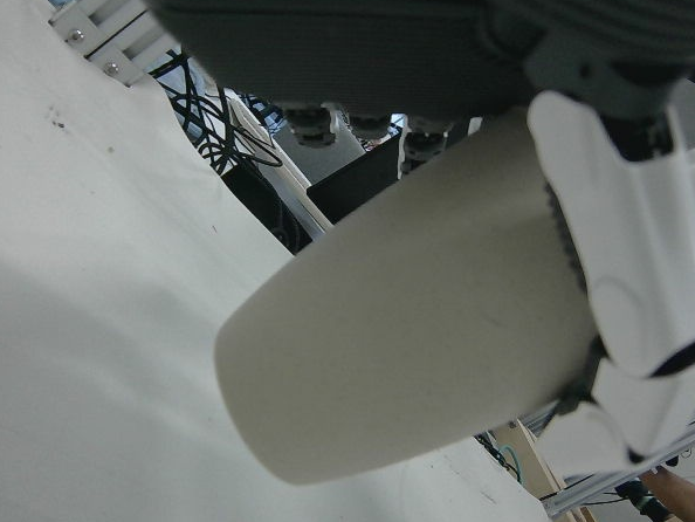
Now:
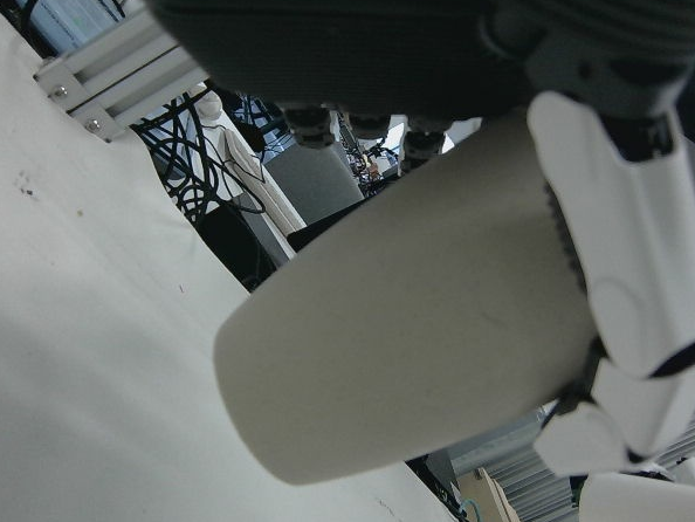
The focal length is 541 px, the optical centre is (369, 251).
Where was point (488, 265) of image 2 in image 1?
moved
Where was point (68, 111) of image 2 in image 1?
[86, 56]
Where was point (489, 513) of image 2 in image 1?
[526, 457]
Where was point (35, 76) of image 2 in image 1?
[50, 21]
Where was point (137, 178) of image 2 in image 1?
[159, 123]
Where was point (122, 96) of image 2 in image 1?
[137, 35]
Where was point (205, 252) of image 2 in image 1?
[231, 198]
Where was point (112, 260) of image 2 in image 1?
[147, 196]
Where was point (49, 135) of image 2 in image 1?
[71, 76]
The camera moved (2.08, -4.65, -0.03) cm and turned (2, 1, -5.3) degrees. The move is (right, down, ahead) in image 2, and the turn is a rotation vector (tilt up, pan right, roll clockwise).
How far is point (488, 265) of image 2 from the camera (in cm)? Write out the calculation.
In image 1: it moved, so can't triangulate
Depth ≈ 10.4 cm
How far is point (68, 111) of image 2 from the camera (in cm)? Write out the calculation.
In image 1: (86, 56)
Lens distortion: small
Corrected for the turn = (86, 56) rotated by (-2, -1, 5.3) degrees = (96, 50)
Parallax in y = 50 - 111 = -61 px
Pixels from centre = 50 - 251 = -201 px
Depth = (focal length * move down - pixels from centre * move ahead) / parallax = (541 * (-4.65) - (-201) * (-0.03)) / (-61) = (-2515.65 - 6.03) / (-61) = -2521.68 / (-61) = 41.3 cm
